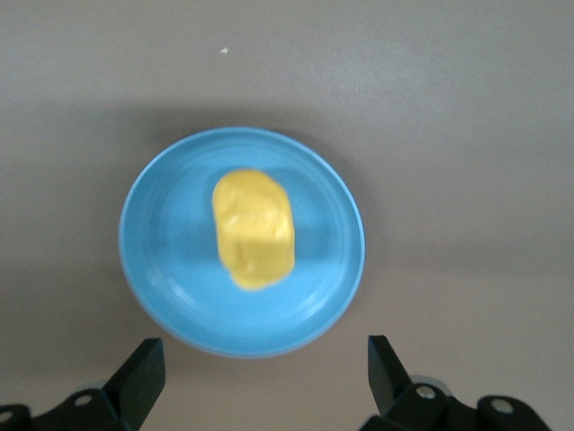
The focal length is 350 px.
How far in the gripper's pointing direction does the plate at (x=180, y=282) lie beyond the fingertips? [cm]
I'd say 14.4 centimetres.

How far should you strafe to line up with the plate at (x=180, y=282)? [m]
Roughly 0.084 metres left.

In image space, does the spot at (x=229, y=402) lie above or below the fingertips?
The spot at (x=229, y=402) appears below the fingertips in the image.

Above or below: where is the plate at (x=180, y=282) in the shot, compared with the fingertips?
The plate at (x=180, y=282) appears above the fingertips in the shot.

